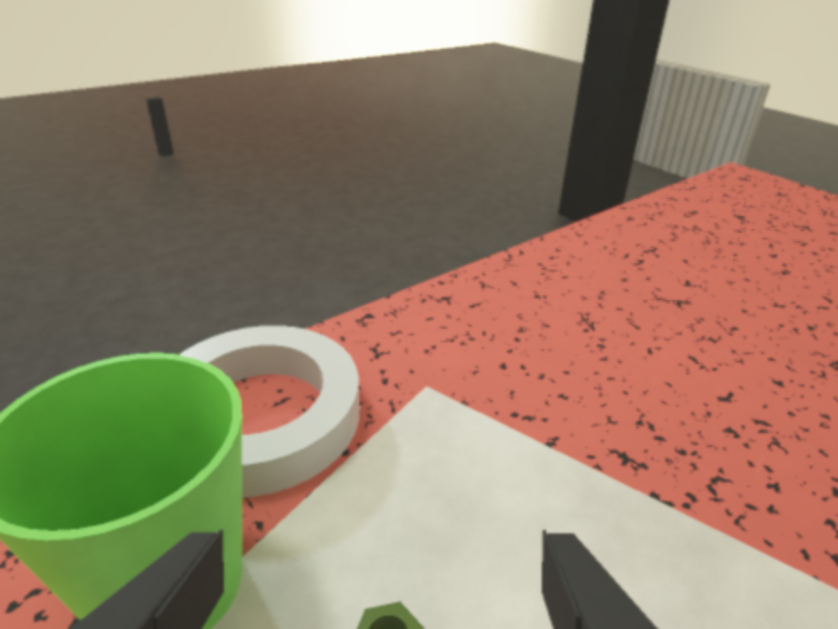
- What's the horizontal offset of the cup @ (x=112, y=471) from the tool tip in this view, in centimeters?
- left 12.7 centimeters
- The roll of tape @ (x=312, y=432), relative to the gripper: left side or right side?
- left
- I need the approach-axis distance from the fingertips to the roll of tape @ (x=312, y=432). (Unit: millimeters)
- 178 millimeters
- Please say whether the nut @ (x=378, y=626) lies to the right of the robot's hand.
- no
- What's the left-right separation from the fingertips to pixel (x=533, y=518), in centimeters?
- right 6.2 centimeters
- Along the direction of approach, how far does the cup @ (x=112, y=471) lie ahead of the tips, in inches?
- 4.9 inches
